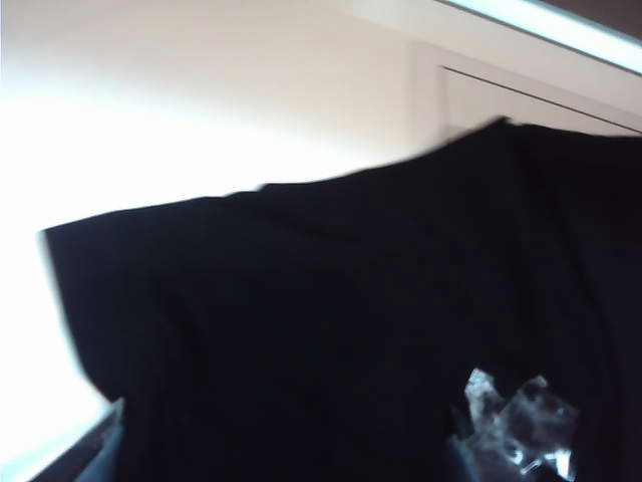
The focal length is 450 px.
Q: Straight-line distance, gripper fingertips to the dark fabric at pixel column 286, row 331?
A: 35 millimeters
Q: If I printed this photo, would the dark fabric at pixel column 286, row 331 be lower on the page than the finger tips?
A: no
